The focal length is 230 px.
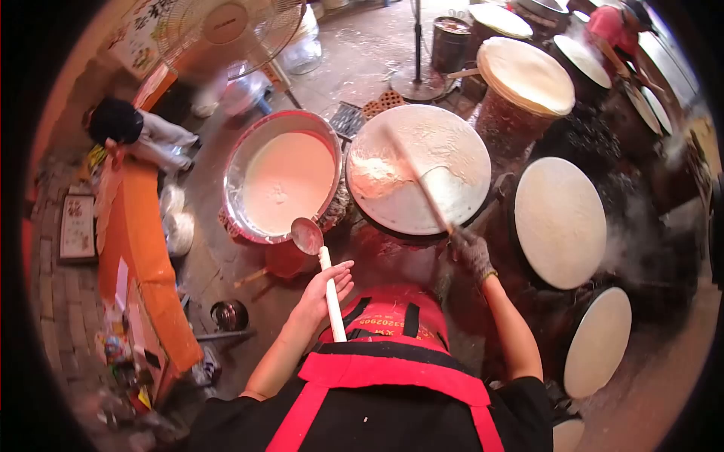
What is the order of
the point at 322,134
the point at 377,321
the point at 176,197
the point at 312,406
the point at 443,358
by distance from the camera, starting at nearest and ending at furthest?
1. the point at 312,406
2. the point at 443,358
3. the point at 377,321
4. the point at 322,134
5. the point at 176,197

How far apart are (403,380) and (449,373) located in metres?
0.068

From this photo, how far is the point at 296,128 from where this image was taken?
0.805 m

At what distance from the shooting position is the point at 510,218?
1.749 ft

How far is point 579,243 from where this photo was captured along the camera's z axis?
1.516ft

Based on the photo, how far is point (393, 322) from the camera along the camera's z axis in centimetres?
44.7

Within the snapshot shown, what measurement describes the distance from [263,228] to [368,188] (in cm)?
50.7

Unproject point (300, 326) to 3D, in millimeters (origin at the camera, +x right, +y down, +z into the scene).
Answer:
(-129, 163, 363)

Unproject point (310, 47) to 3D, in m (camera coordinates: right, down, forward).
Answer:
(-0.572, -1.623, 1.503)

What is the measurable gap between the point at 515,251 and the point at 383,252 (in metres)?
0.887

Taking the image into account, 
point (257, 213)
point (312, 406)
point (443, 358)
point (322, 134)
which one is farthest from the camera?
point (257, 213)

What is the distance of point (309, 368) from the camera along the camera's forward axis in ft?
0.749

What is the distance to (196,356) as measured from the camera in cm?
74.6

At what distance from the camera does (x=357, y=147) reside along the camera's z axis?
59.8cm

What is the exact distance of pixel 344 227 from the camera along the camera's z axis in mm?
1396

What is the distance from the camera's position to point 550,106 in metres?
0.507

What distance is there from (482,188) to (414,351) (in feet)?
1.407

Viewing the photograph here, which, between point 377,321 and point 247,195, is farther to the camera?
point 247,195

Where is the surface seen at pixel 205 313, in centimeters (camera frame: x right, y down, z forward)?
(-136.4, 65.9, 141.1)

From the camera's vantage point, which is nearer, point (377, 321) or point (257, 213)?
point (377, 321)

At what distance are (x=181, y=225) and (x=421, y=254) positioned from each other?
185.0 centimetres

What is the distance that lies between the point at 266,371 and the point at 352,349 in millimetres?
184

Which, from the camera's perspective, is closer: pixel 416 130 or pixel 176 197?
pixel 416 130
